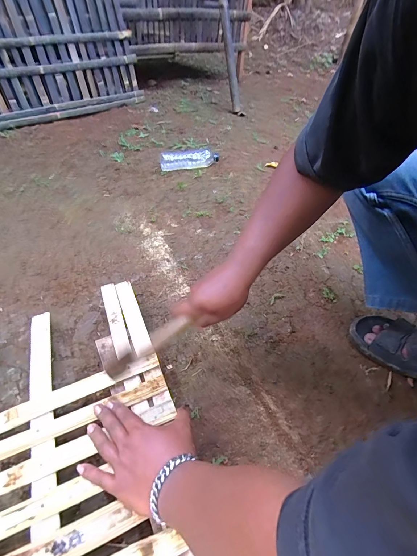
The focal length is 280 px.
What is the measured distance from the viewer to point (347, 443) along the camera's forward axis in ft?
1.55

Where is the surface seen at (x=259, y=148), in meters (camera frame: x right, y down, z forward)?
(0.233, -0.588, 1.292)

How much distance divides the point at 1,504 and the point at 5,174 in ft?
3.54

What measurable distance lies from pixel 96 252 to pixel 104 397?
43.5cm

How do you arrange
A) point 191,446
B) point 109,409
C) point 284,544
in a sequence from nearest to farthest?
point 284,544, point 191,446, point 109,409

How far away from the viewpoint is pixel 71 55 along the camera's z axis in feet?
4.39

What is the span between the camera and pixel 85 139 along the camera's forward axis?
1.27 m

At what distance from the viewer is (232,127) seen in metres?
1.44

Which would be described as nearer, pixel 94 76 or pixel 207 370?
pixel 207 370

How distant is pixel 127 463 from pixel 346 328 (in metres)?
0.50

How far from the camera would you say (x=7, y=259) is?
2.448ft

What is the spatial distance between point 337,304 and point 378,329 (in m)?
0.10

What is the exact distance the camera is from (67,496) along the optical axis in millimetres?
364

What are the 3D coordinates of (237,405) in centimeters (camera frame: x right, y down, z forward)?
(5.2, 22.8, 50.9)

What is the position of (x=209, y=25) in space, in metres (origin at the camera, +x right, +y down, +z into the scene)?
(0.006, -1.600, 1.800)

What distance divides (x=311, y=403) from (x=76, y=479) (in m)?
0.39

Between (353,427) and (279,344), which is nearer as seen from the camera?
(353,427)

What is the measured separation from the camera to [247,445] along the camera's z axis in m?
0.47

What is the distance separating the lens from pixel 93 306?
0.64 metres

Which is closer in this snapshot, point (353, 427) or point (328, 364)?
point (353, 427)

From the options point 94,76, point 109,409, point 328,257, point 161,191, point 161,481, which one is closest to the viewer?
point 161,481

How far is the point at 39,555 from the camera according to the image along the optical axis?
0.33 m

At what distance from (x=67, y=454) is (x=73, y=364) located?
0.17 metres
